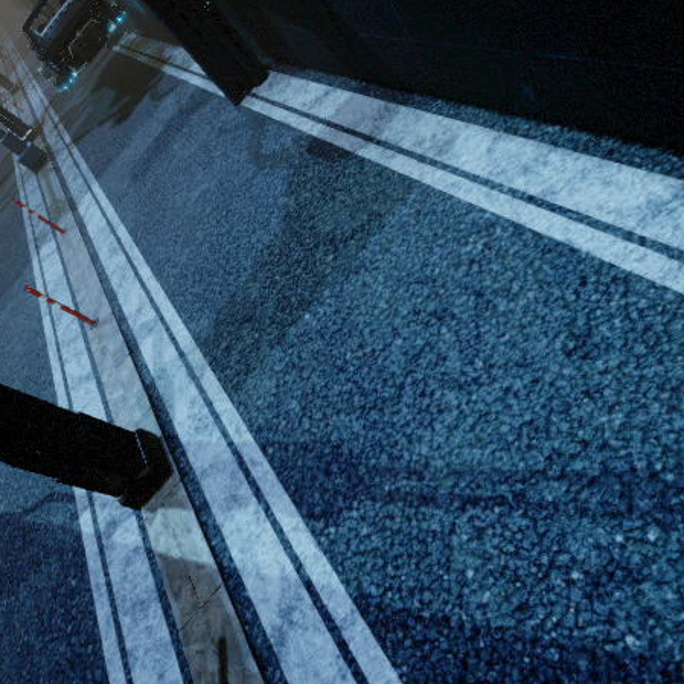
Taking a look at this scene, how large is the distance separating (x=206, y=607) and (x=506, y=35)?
4.88 meters

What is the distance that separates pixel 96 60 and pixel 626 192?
19725mm

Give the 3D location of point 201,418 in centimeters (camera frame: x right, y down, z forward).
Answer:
(-140, 80, 501)

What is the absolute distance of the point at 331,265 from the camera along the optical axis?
4.97 m

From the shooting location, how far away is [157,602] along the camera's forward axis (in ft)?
13.6

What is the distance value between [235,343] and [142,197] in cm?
515

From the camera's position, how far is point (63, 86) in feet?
44.2

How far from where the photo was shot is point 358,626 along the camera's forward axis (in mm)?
2950

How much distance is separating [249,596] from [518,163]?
410 cm

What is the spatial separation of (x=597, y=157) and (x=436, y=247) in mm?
1365

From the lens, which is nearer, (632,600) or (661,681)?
(661,681)

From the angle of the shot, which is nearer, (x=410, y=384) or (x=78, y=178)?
(x=410, y=384)

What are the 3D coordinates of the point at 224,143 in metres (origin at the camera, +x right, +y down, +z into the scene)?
(-1.78, -3.02, 8.10)

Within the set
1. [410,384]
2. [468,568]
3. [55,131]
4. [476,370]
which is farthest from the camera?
[55,131]

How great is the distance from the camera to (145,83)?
42.0ft

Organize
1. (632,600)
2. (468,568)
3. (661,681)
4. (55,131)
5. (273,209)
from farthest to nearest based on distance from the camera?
(55,131), (273,209), (468,568), (632,600), (661,681)

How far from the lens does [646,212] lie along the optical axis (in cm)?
321

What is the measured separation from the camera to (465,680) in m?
2.44

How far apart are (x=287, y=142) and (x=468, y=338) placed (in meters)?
4.50

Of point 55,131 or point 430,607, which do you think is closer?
point 430,607

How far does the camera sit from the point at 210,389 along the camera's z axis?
203 inches

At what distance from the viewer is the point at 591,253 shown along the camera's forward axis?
3305mm

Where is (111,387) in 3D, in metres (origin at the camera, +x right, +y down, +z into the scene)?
(-2.89, 0.62, 6.40)
